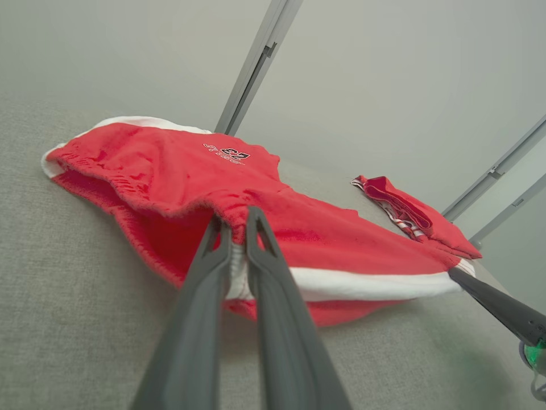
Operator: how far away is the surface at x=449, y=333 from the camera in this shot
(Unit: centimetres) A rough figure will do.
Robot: 31 cm, roughly.
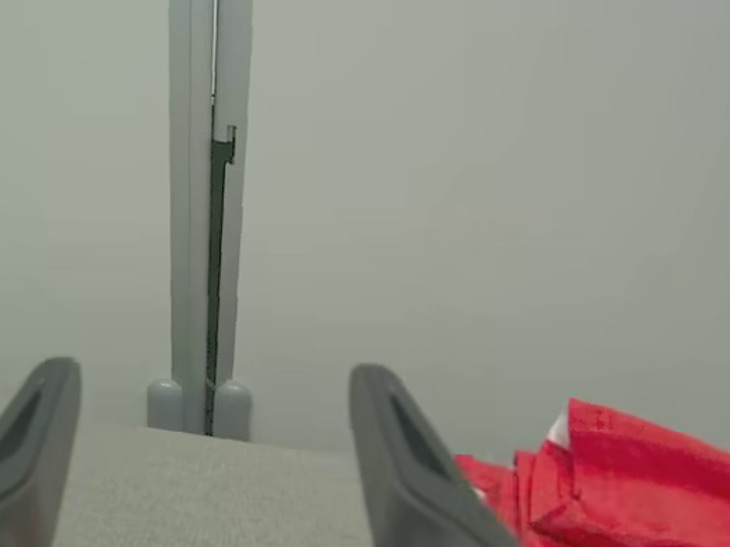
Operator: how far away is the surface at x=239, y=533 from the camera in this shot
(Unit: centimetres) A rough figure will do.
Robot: 31 cm, roughly.
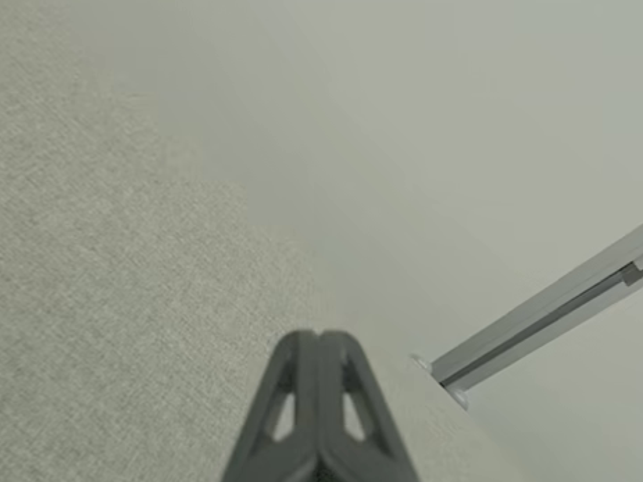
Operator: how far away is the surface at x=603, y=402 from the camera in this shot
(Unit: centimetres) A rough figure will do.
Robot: 76 cm, roughly.
